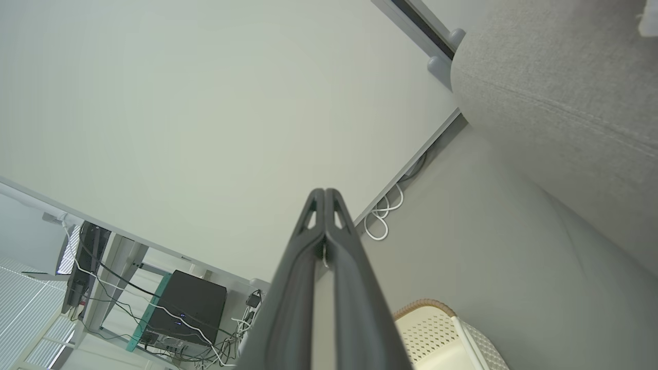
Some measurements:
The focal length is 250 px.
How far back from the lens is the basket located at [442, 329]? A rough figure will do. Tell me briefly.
Looking through the camera, the basket located at [442, 329] is about 47cm away.
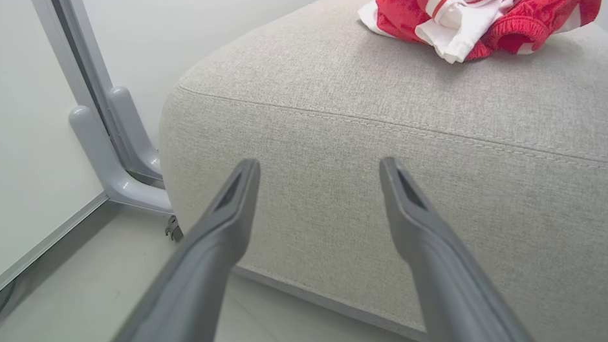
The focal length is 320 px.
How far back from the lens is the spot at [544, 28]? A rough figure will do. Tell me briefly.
Looking through the camera, the spot at [544, 28] is about 24cm away.
